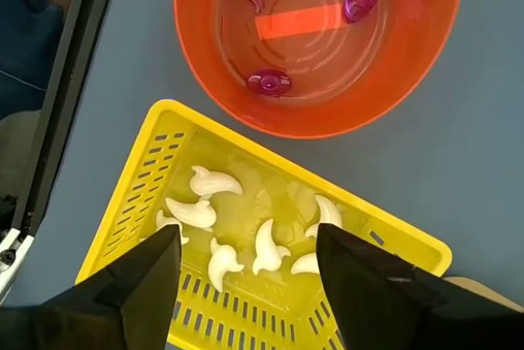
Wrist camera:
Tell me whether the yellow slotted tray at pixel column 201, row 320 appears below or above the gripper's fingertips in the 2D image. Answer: The yellow slotted tray at pixel column 201, row 320 appears below the gripper's fingertips in the 2D image.
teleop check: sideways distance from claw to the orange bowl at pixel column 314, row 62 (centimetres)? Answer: Probably 4.2 centimetres to the right.
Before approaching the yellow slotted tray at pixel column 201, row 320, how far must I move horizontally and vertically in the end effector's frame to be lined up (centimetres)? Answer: The sideways and vertical offset from the gripper's axis to the yellow slotted tray at pixel column 201, row 320 is 2.1 centimetres to the left and 8.8 centimetres down.
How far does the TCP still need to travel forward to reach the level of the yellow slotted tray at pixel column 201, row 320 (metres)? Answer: 0.060 metres or so.
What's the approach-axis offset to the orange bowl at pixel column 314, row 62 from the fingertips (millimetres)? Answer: About 101 millimetres along the axis.
